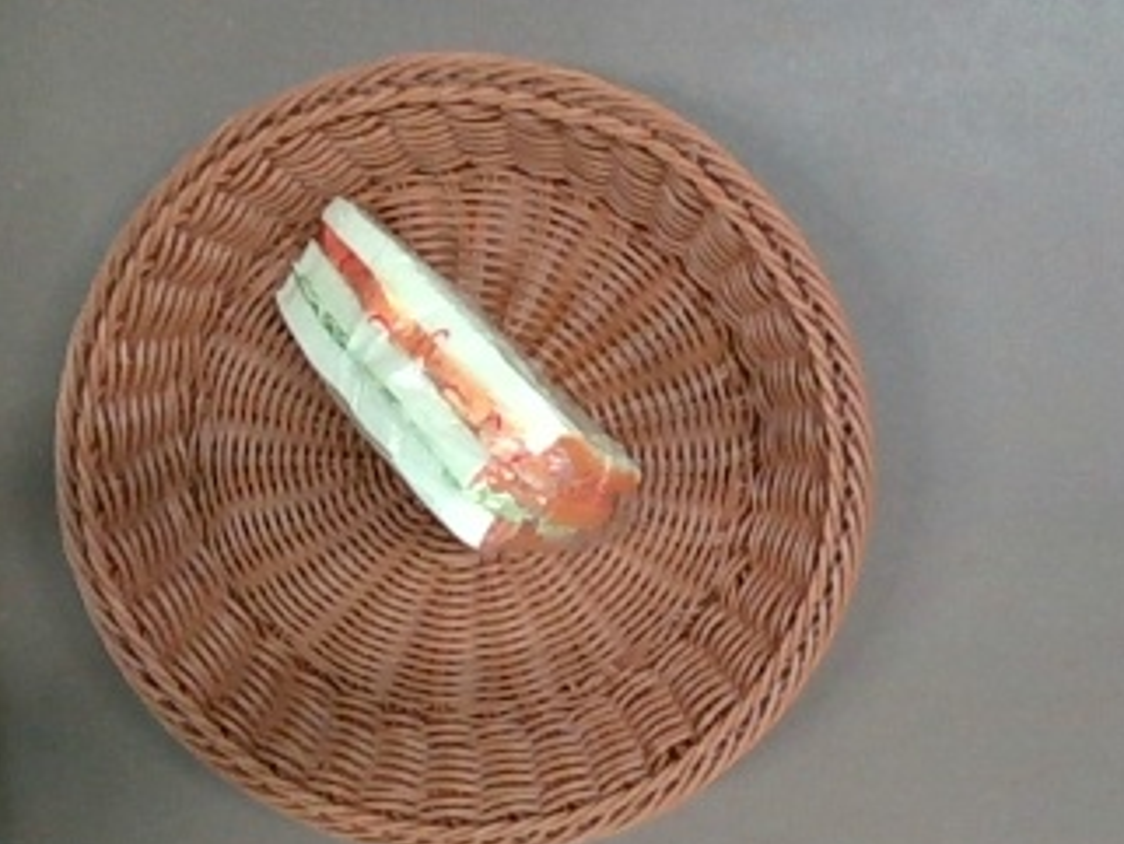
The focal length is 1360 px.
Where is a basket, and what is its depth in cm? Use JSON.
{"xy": [418, 691], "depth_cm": 54.5}
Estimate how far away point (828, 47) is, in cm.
51.1
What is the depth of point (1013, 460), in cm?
54.1
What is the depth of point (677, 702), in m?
0.524
